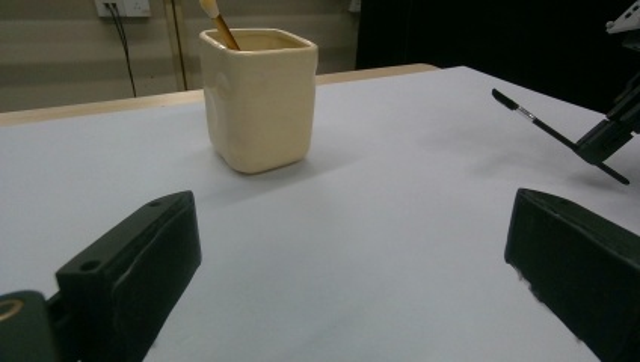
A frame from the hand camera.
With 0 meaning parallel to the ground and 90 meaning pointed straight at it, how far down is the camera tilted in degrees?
35
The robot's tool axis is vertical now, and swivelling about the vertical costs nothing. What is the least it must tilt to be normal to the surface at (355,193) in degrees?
0
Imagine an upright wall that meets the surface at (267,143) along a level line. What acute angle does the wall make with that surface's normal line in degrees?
89
